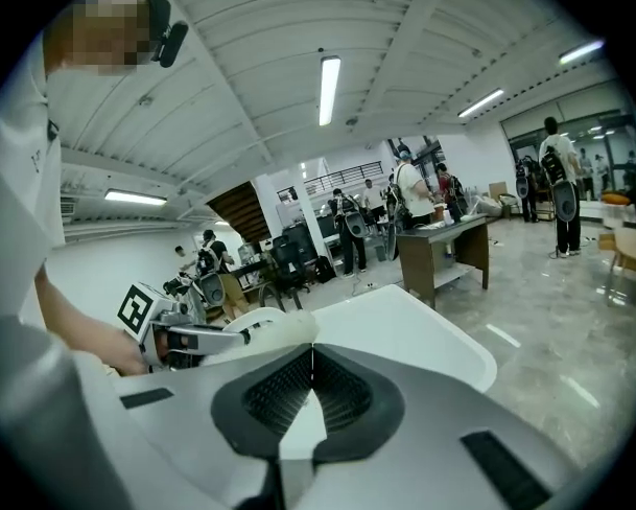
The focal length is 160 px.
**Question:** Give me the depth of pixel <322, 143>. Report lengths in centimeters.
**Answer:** 302

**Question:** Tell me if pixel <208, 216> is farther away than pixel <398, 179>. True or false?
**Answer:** true

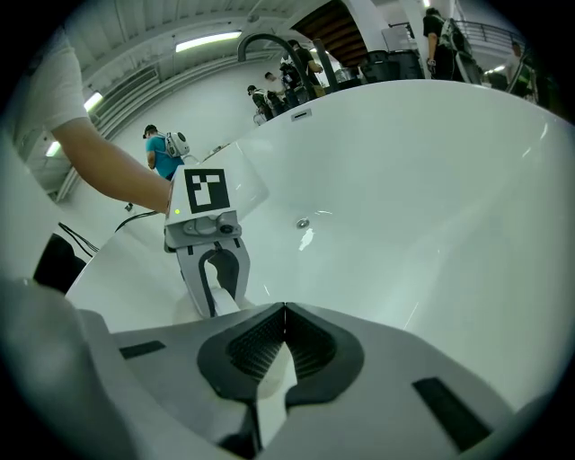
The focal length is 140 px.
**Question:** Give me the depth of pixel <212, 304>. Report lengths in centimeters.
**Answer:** 15

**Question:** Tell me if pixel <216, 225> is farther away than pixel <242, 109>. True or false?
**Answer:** false

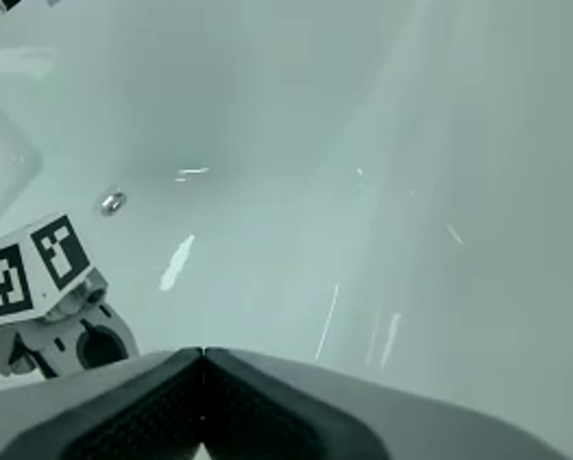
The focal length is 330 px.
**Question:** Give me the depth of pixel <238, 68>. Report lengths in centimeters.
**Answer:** 45

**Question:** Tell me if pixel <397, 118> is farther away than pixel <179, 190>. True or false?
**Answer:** false

